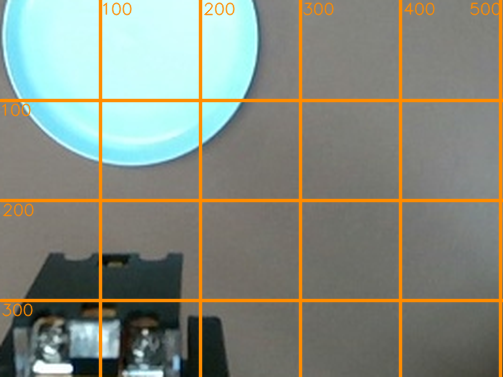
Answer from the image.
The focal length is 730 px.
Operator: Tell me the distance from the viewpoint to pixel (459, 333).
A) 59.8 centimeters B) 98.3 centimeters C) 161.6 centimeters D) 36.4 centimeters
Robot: A)
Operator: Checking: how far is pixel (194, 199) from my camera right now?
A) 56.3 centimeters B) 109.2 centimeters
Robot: A)
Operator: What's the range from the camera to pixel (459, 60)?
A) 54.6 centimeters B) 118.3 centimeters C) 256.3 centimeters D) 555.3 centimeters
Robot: A)
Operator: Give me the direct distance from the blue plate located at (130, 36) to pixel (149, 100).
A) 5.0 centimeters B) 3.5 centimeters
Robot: A)
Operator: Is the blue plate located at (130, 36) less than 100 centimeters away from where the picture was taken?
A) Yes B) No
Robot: A)
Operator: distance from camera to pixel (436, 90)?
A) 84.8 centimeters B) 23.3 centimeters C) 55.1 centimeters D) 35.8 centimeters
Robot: C)
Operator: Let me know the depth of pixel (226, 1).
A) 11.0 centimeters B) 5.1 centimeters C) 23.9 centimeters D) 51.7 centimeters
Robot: D)
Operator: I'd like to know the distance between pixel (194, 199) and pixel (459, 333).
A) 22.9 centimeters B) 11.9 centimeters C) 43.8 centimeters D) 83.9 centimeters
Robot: A)
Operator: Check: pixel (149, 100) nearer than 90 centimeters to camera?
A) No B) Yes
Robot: B)
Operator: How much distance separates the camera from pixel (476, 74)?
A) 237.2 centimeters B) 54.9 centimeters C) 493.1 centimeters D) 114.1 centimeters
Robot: B)
